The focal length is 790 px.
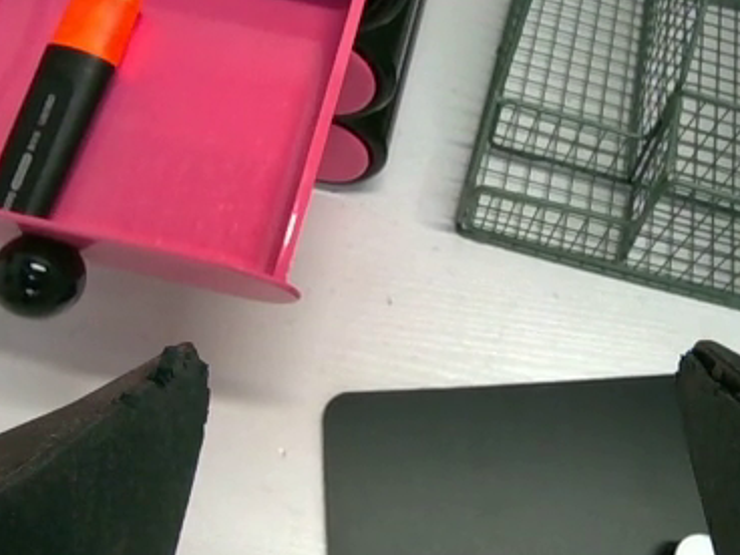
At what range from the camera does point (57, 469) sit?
9.7 centimetres

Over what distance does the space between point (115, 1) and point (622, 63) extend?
1.070ft

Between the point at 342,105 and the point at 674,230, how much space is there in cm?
20.9

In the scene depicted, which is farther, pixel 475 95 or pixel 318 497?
pixel 475 95

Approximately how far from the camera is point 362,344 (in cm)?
40.2

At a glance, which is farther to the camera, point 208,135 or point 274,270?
point 208,135

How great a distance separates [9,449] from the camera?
0.100 m

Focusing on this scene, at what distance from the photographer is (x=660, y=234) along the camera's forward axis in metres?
0.434

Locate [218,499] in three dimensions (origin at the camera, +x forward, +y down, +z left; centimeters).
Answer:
(36.4, 9.8, 6.6)

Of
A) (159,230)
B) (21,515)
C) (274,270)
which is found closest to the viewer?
(21,515)

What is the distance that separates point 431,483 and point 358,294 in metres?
0.103

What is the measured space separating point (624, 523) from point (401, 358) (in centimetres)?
13.2

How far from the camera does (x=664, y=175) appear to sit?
1.159 ft

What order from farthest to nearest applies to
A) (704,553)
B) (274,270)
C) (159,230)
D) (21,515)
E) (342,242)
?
(342,242) → (704,553) → (159,230) → (274,270) → (21,515)

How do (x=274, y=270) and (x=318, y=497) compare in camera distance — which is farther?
(x=318, y=497)

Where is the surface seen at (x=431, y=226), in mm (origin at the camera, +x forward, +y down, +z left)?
(437, -29, -34)

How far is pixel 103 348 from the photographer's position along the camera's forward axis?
39.4 centimetres

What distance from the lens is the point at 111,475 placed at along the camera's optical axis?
11.1 cm

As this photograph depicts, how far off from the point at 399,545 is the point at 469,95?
267 millimetres

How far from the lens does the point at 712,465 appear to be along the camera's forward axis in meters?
0.127

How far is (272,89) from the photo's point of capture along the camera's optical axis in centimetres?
32.0

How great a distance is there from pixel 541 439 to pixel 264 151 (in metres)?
0.192

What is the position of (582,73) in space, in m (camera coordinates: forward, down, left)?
(0.495, -0.132, -0.137)
